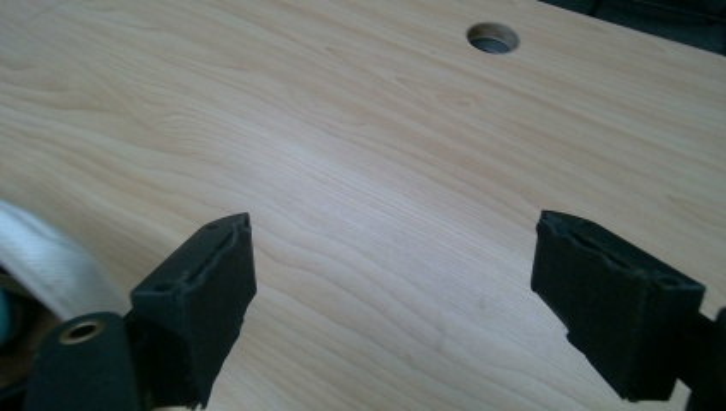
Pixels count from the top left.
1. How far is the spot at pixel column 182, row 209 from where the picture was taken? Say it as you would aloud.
twenty-five centimetres
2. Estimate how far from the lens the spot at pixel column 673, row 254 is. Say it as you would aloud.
twenty-three centimetres
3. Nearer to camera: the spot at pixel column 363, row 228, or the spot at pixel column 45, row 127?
the spot at pixel column 363, row 228
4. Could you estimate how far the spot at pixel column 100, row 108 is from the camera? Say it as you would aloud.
thirty centimetres
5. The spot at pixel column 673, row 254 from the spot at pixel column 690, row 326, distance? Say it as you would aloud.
twenty-two centimetres
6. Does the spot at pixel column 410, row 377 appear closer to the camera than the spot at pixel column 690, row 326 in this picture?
no
